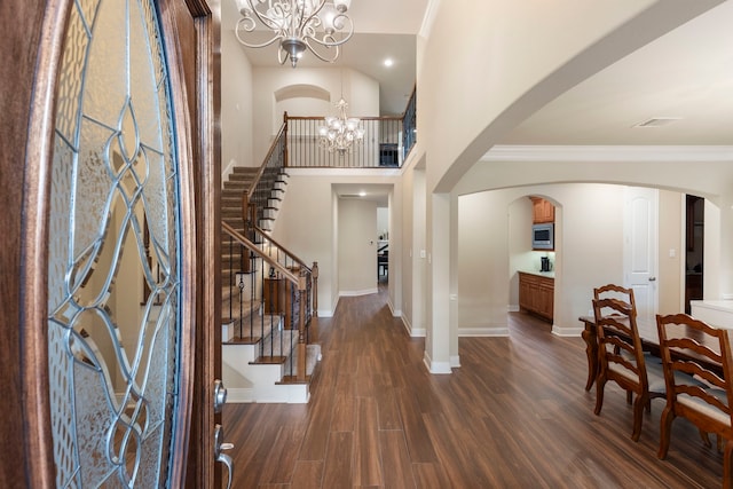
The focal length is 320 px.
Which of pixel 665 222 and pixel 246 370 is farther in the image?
pixel 665 222

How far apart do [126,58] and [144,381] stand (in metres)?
0.58

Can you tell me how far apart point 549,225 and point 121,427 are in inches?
270

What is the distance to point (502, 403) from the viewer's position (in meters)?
2.99

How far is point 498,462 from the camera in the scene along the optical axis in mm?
2199

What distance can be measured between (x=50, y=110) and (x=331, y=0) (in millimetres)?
5275

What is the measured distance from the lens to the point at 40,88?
1.14 feet

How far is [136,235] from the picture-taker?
0.58m

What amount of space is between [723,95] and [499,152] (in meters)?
1.88

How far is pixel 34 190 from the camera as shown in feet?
1.13

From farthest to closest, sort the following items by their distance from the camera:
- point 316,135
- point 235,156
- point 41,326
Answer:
point 316,135 > point 235,156 > point 41,326

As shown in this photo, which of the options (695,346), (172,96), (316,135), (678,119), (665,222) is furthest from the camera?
(316,135)

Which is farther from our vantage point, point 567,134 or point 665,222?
point 665,222

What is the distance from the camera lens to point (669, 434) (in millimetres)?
2182

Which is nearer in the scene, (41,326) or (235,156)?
(41,326)

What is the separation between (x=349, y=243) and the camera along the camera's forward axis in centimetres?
891

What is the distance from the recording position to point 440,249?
12.3 ft

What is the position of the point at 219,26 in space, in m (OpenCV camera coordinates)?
(-0.39, -0.58, 0.86)

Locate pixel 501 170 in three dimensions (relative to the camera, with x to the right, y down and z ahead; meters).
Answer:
(1.69, -0.94, 4.05)

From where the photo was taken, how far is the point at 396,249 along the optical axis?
648 cm

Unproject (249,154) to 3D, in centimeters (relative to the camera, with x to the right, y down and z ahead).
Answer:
(-275, -212, 756)

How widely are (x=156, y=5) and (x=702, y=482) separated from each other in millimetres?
3458

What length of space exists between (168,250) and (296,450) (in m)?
2.20
